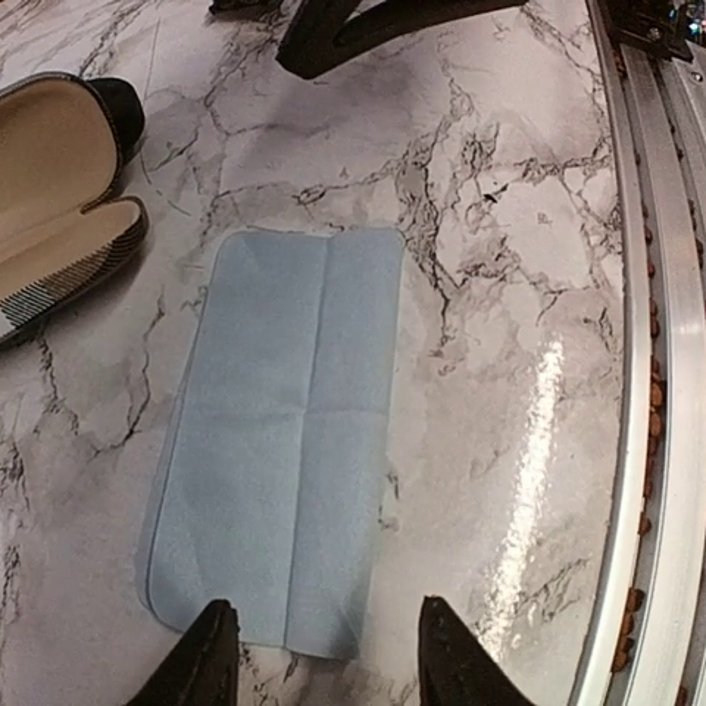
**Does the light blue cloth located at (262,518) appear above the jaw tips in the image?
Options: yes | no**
yes

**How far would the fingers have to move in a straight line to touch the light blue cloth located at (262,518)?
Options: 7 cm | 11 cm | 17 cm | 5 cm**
5 cm

